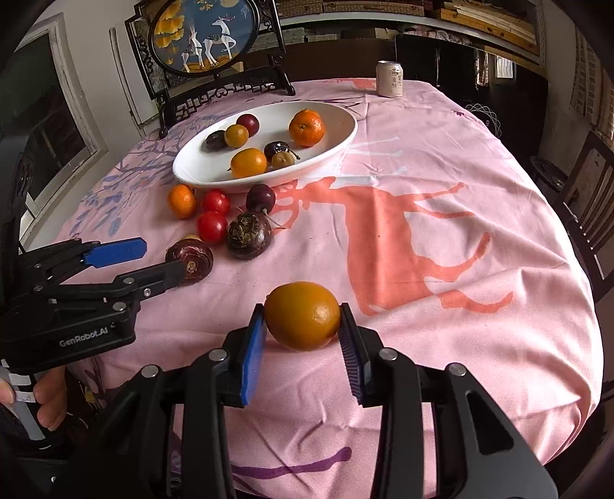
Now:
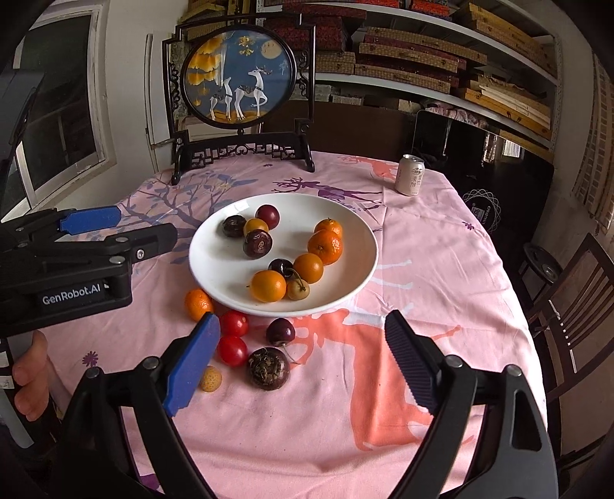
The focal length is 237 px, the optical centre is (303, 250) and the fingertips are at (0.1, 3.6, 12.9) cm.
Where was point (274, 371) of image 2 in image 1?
[251, 229]
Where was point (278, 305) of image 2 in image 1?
[259, 176]
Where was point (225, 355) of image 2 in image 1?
[204, 233]
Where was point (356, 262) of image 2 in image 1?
[336, 133]
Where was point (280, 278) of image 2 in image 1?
[259, 153]
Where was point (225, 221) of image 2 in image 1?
[207, 138]
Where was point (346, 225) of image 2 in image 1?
[325, 115]
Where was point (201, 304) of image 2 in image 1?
[183, 196]
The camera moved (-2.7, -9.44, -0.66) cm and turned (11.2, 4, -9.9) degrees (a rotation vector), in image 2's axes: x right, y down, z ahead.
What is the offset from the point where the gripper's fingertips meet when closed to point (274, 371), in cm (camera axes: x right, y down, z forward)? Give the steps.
Same point in image 1: (251, 229)
Lens distortion: too large to triangulate
Depth by eye ≈ 18.6 cm
Right of the camera ≈ -2.5 cm
Down from the camera ≈ 10.5 cm
Offset = (right, down, depth) − fingertips = (-2.5, 10.5, 18.6) − (0.1, 3.6, 12.9) = (-2.6, 6.9, 5.7) cm
Between the fingers? no
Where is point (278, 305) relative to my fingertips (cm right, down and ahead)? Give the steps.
Same point in image 1: (259, 176)
Lens distortion: small
Corrected for the turn = (259, 176) rotated by (-11.2, -4, 9.9) degrees = (253, 216)
Shift in y = 216 − 305 = -89 px
Pixels from centre = 216 − 250 = -34 px
Depth = (focal length × move down − pixels from centre × move ahead) ÷ shift = (237 × (-9.44) − (-34) × (-0.66)) ÷ (-89) = (-2237.28 − 22.44) ÷ (-89) = -2259.72 ÷ (-89) = 25.4 cm
Right of the camera ≈ -2.7 cm
Down from the camera ≈ 6.1 cm
Offset = (right, down, depth) − fingertips = (-2.7, 6.1, 25.4) − (0.1, 3.6, 12.9) = (-2.8, 2.5, 12.5) cm
Between the fingers? no
